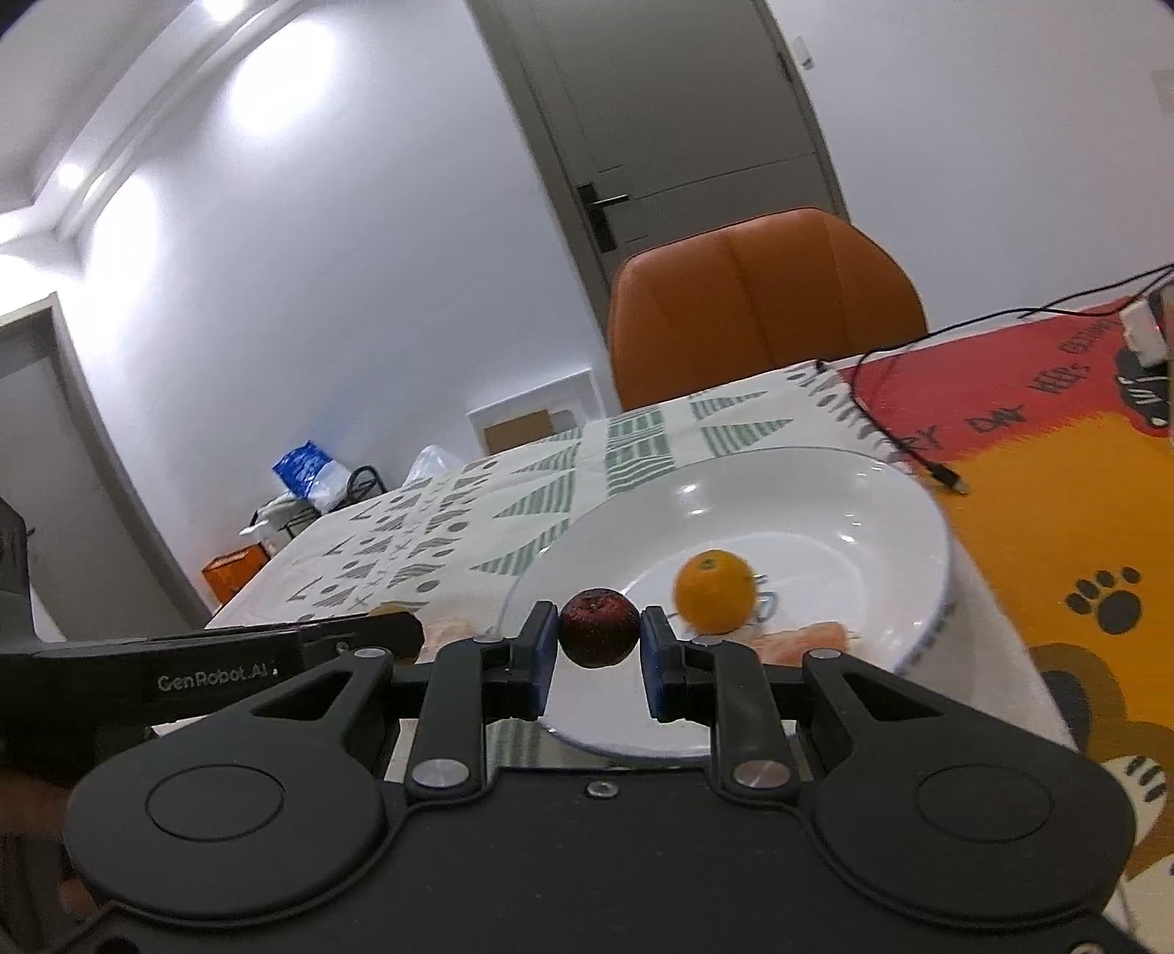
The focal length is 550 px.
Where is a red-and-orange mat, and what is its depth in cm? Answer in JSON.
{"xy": [1065, 514], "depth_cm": 21.4}
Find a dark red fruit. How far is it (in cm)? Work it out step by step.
Position in the image: (599, 626)
Opposite edges: (599, 588), (599, 668)
Apparent size = 668 − 588 = 80 px
Physical size ≈ 2.0 cm
Distance = focal length × physical size ÷ apparent size = 550 × 2.0 ÷ 80 = 13.8 cm
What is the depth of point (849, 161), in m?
1.28
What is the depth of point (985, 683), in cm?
15.6
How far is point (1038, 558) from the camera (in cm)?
20.1
